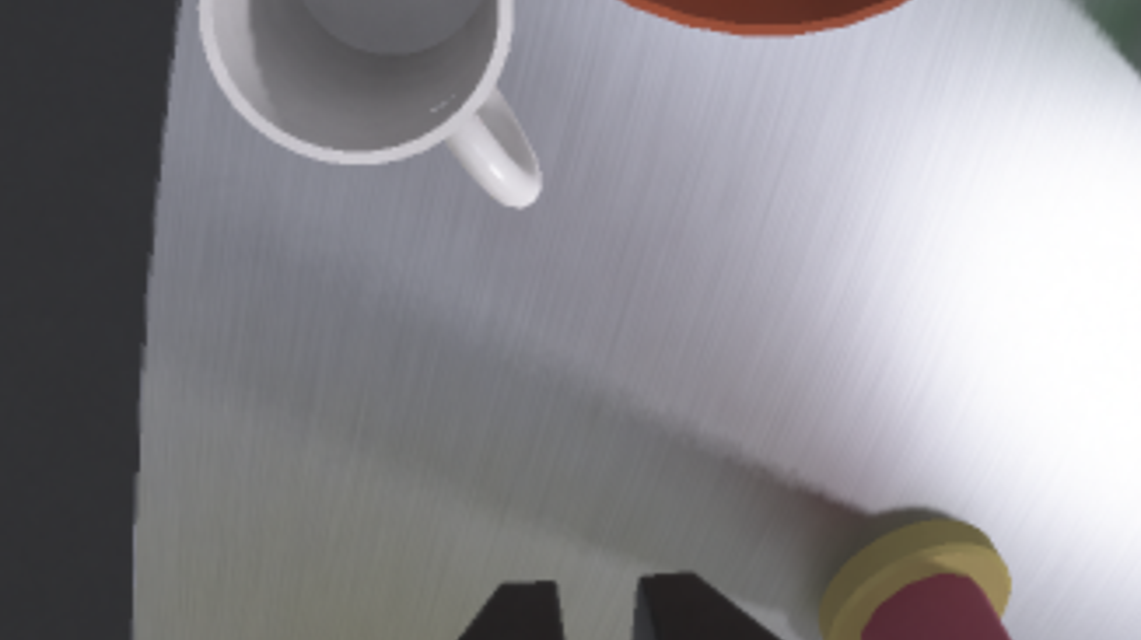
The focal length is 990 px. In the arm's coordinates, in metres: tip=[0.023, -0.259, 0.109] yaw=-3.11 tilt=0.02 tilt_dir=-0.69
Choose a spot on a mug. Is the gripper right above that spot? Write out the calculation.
Mug: at (369, 19)
Where the gripper would land: (530, 185)
Offset right in the picture ≈ -0.045 m
Offset up in the picture ≈ 0.029 m
Picture right, in the arm's axes = (cos(yaw), sin(yaw)) = (cos(-3.11), sin(-3.11)) = (-1.000, -0.032)
Picture up, in the arm's axes = (-sin(yaw), cos(yaw)) = (0.032, -1.000)
Move = offset right × picture right + offset up × picture up = -0.045 × (-1.000, -0.032) + 0.029 × (0.032, -1.000) = (0.046, -0.028) m
Goal = tip + move = (0.023, -0.259) + (0.046, -0.028) = (0.069, -0.287) m
Length of the move = √(0.046² + (-0.028)²) = 0.054 m
Lined up (within 0.02 m)? 0.054 ≥ 0.02, so no
